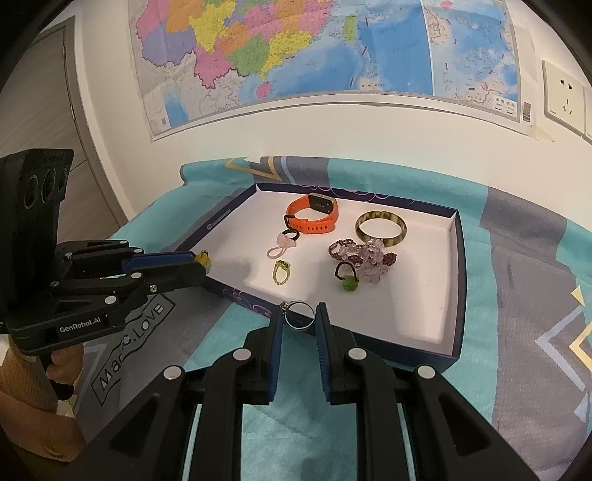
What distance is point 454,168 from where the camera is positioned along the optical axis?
25.0cm

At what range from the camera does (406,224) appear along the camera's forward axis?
0.254 m

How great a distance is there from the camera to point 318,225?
0.847 feet

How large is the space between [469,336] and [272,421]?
170 mm

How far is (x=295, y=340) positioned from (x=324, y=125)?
0.315m

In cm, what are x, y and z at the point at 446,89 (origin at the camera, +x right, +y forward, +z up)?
(19.5, 18.7, 21.7)

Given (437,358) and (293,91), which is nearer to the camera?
(437,358)

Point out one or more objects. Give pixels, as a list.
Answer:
- silver ring [299,315]
- map [296,48]
- door [48,92]

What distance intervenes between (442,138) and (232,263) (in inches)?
12.79

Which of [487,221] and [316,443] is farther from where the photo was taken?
[487,221]

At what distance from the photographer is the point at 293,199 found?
0.323 m

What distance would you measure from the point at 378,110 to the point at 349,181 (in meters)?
0.122

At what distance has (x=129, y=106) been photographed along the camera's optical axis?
52.1 centimetres

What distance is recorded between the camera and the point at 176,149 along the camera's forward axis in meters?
0.546

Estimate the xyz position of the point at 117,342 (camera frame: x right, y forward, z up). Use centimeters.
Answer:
(-20.9, 18.9, -10.0)

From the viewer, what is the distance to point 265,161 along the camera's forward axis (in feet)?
1.321

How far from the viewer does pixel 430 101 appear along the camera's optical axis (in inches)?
8.31

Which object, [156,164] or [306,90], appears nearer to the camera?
[306,90]
